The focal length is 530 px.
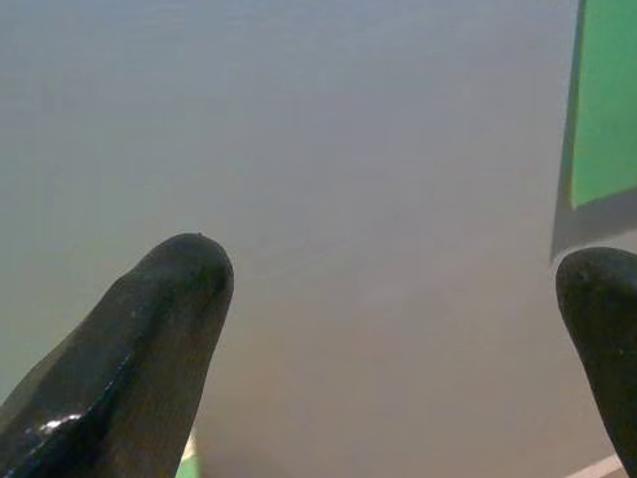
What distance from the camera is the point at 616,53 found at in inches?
14.69

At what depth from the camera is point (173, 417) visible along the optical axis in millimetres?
78

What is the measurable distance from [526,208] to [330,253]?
17.5cm

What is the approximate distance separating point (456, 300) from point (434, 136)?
166 mm

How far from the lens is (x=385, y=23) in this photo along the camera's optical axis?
12.61 inches

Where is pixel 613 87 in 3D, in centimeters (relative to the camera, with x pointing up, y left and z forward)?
(11.8, -23.0, 38.9)

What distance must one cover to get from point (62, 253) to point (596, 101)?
0.395 metres

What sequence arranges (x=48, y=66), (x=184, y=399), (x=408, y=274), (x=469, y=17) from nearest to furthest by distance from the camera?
1. (x=184, y=399)
2. (x=48, y=66)
3. (x=469, y=17)
4. (x=408, y=274)

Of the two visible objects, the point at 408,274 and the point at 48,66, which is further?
the point at 408,274

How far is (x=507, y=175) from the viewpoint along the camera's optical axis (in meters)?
0.408

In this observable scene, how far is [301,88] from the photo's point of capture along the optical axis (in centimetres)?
32.6

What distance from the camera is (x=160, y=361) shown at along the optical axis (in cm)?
7.0

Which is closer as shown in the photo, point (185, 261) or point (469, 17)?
point (185, 261)

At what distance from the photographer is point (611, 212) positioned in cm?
46.8

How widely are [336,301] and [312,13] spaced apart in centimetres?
21.9

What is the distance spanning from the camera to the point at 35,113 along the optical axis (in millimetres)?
287

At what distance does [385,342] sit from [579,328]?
38.3 centimetres

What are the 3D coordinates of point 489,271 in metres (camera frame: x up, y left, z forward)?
(-0.030, -0.152, 0.460)

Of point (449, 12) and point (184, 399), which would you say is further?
point (449, 12)

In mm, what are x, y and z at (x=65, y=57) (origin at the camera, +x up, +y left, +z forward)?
(95, 132, 278)

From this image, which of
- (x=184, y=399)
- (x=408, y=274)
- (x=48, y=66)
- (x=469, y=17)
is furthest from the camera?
(x=408, y=274)

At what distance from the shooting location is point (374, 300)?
436 mm

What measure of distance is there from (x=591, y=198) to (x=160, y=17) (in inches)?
14.80
